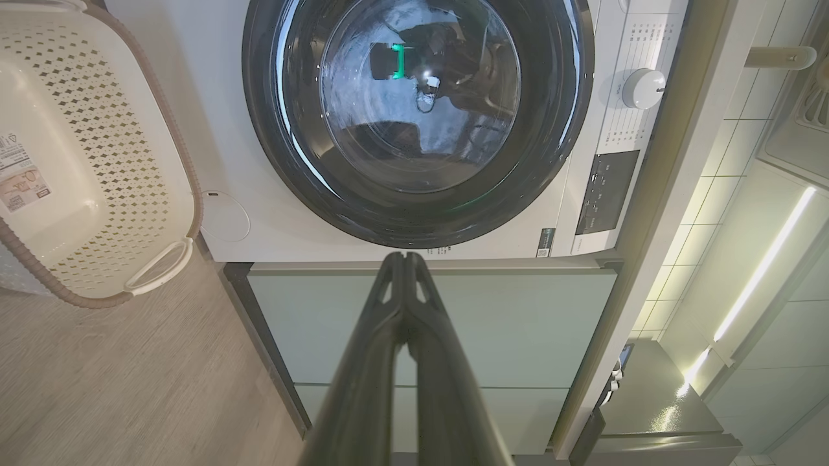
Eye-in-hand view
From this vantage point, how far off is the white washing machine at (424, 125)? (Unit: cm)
~50.6 centimetres.
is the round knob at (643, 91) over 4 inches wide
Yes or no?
No.
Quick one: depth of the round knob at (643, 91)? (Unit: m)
~0.443 metres.
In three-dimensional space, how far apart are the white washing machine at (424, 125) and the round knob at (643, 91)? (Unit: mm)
~320 millimetres.
